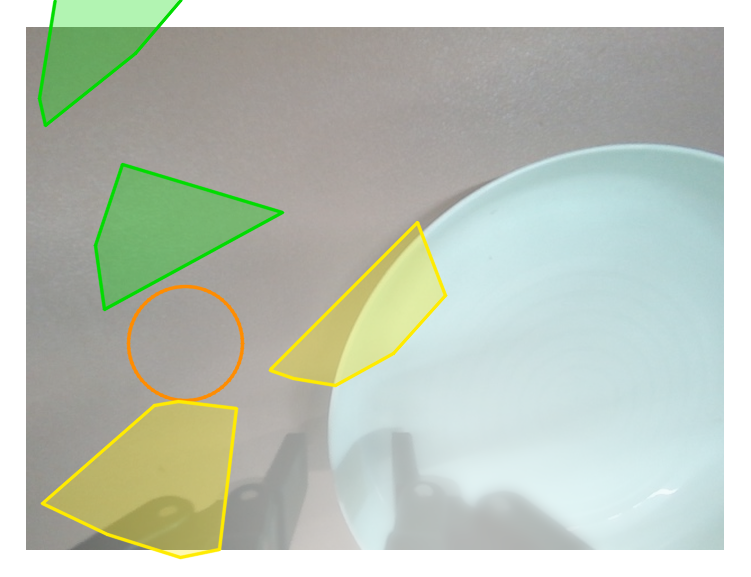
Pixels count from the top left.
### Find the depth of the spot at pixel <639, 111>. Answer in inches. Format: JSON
{"value_in": 5.6}

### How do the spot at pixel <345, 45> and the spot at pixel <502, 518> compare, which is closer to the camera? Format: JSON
{"value": "spot at pixel <502, 518>"}

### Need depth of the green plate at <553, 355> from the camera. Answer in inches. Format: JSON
{"value_in": 6.0}

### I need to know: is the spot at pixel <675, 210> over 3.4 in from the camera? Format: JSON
{"value": true}

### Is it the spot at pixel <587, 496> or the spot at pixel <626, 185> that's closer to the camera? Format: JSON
{"value": "spot at pixel <626, 185>"}

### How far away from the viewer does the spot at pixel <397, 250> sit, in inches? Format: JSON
{"value_in": 5.8}

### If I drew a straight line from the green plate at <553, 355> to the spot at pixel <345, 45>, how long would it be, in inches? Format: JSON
{"value_in": 4.8}

